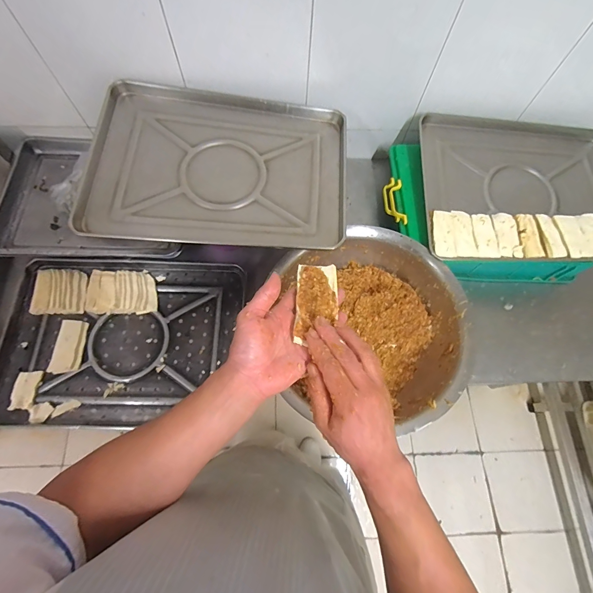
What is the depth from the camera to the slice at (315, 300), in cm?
44.1
